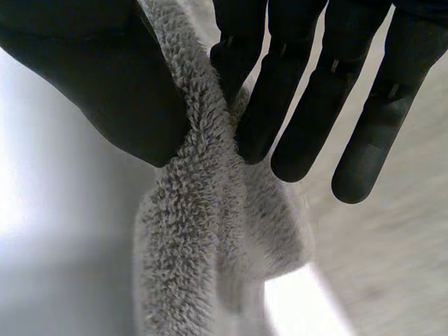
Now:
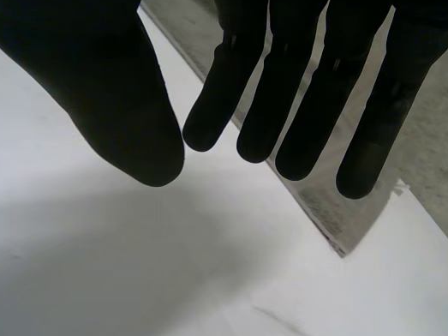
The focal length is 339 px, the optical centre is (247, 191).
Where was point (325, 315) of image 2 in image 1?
out of view
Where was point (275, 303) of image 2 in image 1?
out of view
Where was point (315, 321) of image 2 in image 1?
out of view
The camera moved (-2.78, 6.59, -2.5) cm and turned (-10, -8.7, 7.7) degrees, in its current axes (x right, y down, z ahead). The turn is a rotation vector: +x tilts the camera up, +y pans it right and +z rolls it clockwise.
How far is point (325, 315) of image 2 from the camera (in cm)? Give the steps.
Same point in image 1: out of view, so can't triangulate
Depth ≈ 22.7 cm
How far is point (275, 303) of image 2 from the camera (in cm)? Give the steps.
Same point in image 1: out of view, so can't triangulate
Depth ≈ 20.9 cm
